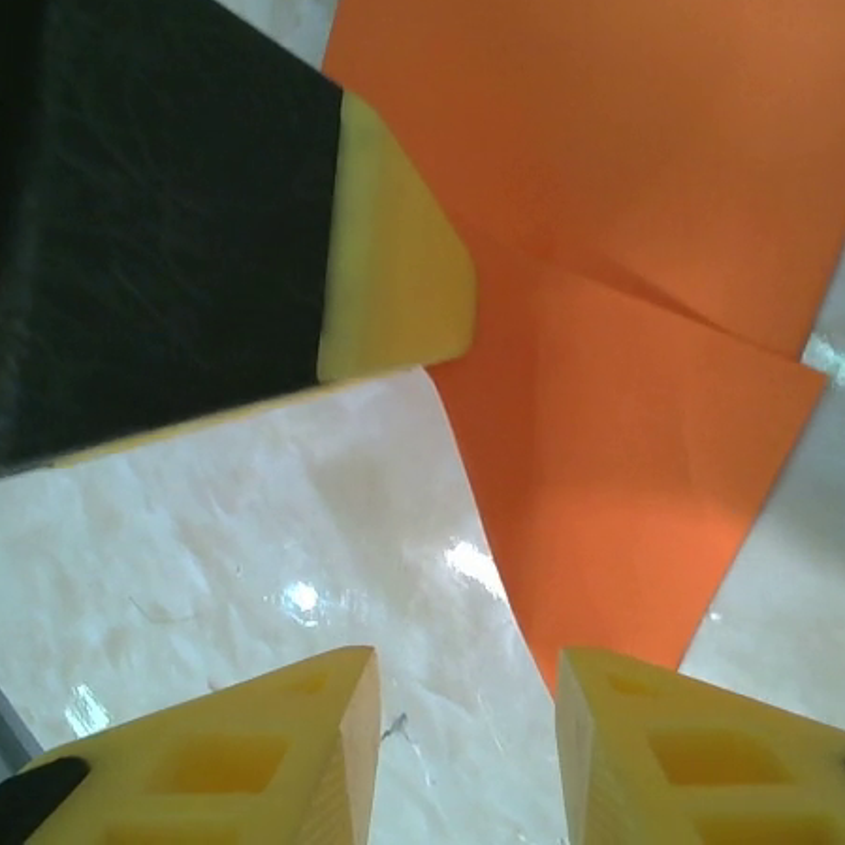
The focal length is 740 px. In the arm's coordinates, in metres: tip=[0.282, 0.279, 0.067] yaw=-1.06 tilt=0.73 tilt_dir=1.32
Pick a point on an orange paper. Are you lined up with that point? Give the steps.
Orange paper: pixel (646, 125)
Going straight down, the gripper lands at: (633, 591)
Gap right in the image ≈ 0.005 m
Gap up in the image ≈ 0.088 m
Image right, in the arm's axes = (cos(yaw), sin(yaw)) = (cos(-1.06), sin(-1.06)) = (0.489, -0.872)
Image up, in the arm's axes = (-sin(yaw), cos(yaw)) = (0.872, 0.489)
Move = gap right × image right + gap up × image up = 0.005 × (0.489, -0.872) + 0.088 × (0.872, 0.489) = (0.079, 0.039) m
New position = tip + move = (0.282, 0.279) + (0.079, 0.039) = (0.361, 0.318) m
Length of the move = √(0.079² + 0.039²) = 0.088 m
Lined up (within 0.02 m)? 0.088 ≥ 0.02, so no
